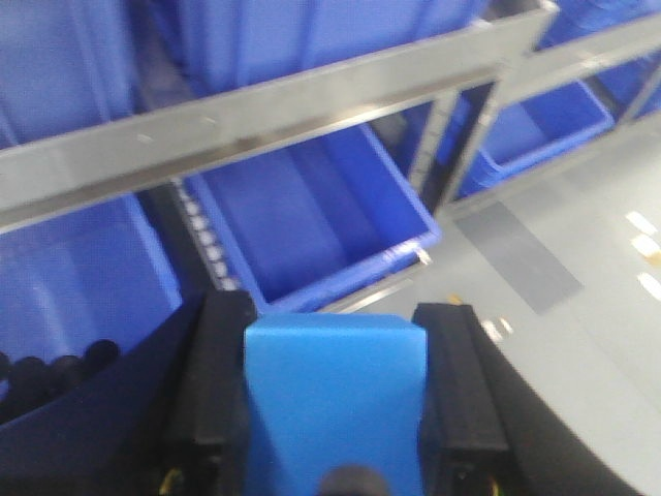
- measured depth of the sky-blue block at column 337, row 393: 0.102 m
- farther object (the spot at pixel column 281, row 423 | the spot at pixel column 51, row 476): The spot at pixel column 281, row 423
- closer to camera (the spot at pixel column 415, row 19 vs the spot at pixel column 385, row 302): The spot at pixel column 415, row 19
- the sky-blue block at column 337, row 393 / the spot at pixel column 328, row 75 distance: 0.471 m
- the spot at pixel column 328, row 75 range from camera: 0.533 m
